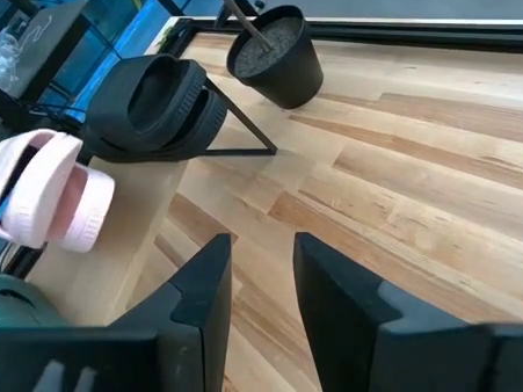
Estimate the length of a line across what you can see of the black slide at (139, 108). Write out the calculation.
True span ≈ 10.1 cm
Edges: (116, 146), (171, 57)
Span in pixels = √((171 - 116)² + (146 - 57)²) = 105 px
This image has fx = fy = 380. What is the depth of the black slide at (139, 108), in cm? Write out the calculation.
Distance from the camera = focal length · true span / span in pixels = 380 · 10.1 / 105 = 36.6 cm
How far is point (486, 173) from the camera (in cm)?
34.6
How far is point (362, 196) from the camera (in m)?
0.415
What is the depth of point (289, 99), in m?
0.522
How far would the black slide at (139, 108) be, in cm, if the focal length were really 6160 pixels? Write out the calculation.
Distance from the camera = focal length · true span / span in pixels = 6160 · 10.1 / 105 = 592.5 cm
